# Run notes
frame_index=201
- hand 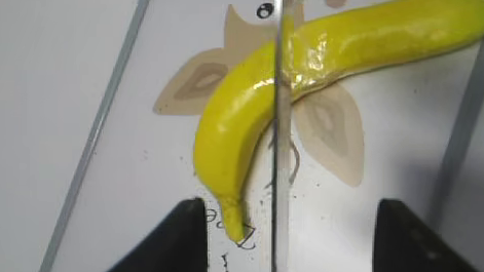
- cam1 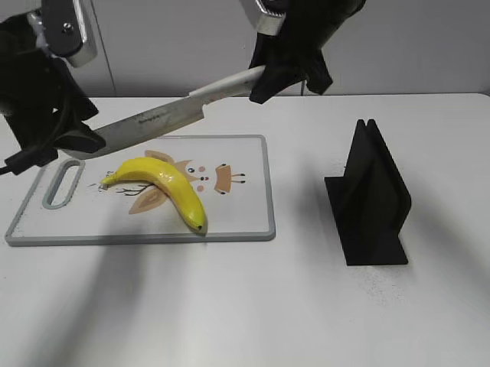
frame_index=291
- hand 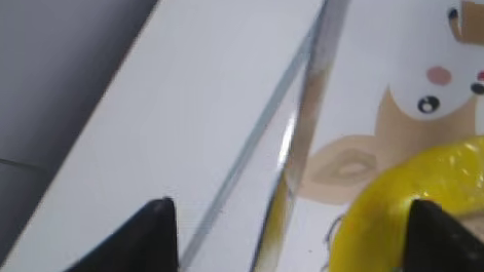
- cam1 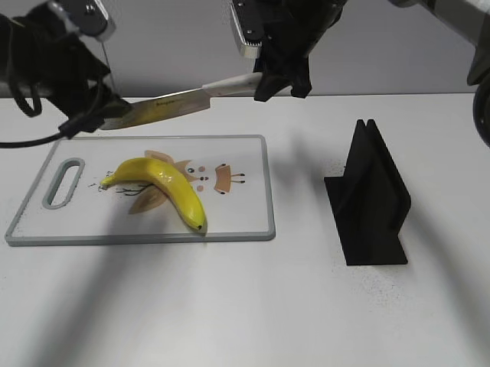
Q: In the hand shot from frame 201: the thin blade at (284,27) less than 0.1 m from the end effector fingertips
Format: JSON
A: {"result": false}
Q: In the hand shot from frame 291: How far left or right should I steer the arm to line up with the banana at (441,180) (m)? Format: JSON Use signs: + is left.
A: {"left_m": -0.072}
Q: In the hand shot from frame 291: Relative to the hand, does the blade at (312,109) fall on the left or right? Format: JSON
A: {"result": "right"}
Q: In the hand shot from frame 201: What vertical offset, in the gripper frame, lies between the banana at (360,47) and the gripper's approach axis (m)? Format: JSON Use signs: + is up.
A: {"up_m": 0.013}
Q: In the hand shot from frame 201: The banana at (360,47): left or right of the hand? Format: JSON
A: {"result": "right"}
